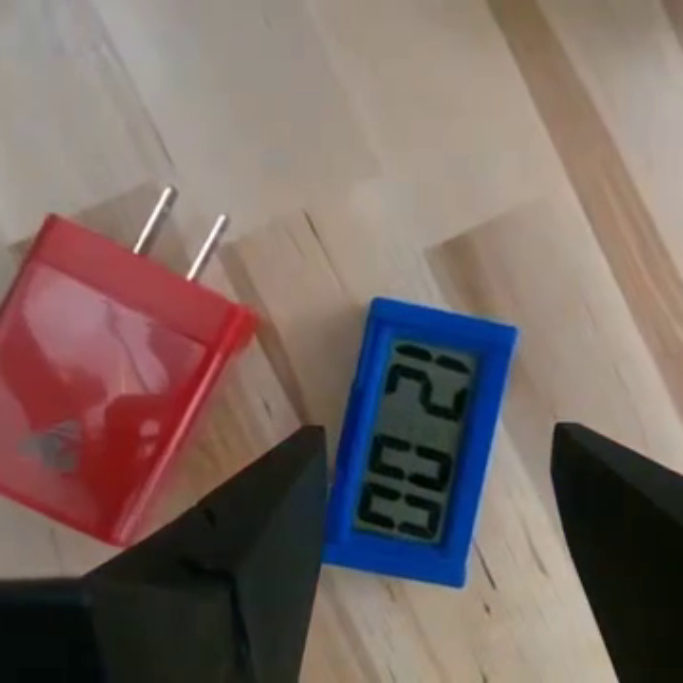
Would it be a mistake to describe the red plug adapter near 88,387 as being to the right of the small blue clock near 420,441 in this photo?

Yes.

A hand sweeping in sideways from the left side of the frame would come level with which one first, the small blue clock near 420,441 or the red plug adapter near 88,387?

The red plug adapter.

